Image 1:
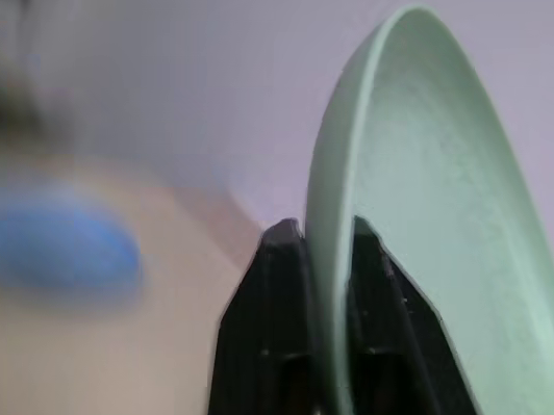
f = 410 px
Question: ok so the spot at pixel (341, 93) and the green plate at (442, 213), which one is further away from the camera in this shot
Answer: The green plate at (442, 213)

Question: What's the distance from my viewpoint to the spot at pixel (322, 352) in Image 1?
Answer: Approx. 0.068 m

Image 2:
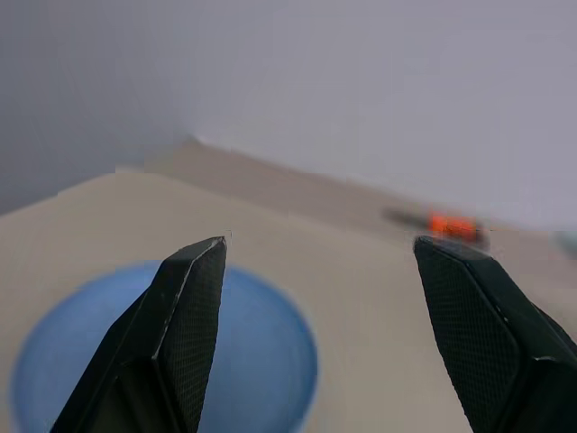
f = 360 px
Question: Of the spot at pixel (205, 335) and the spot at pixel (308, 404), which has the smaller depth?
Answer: The spot at pixel (205, 335)

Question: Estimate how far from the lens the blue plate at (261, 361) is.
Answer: Approx. 0.250 m

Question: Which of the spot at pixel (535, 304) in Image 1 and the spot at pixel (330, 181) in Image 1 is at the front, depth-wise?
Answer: The spot at pixel (330, 181) in Image 1

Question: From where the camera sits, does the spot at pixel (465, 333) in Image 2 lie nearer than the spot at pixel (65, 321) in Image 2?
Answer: Yes

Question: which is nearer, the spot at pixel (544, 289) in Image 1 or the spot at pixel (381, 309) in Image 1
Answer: The spot at pixel (381, 309) in Image 1

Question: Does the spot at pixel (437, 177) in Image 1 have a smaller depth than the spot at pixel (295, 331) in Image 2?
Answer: Yes

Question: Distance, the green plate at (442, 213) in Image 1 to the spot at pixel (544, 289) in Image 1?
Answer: Approx. 0.101 m

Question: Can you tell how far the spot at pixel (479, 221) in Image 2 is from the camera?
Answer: Approx. 0.629 m

